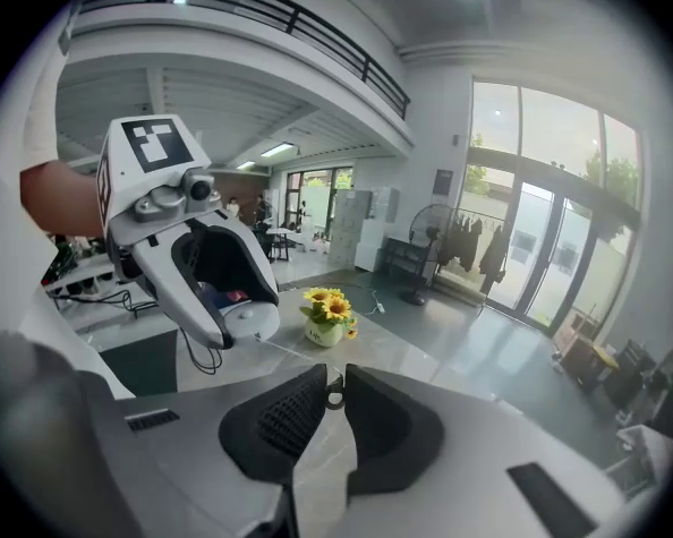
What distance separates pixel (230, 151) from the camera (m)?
3.795 meters

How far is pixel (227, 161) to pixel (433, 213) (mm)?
6044 millimeters

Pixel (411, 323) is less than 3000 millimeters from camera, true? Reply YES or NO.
YES

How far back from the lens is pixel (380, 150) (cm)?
318.0 centimeters

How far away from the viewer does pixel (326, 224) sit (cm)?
510.9 centimeters

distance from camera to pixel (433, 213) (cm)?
280.4 centimeters

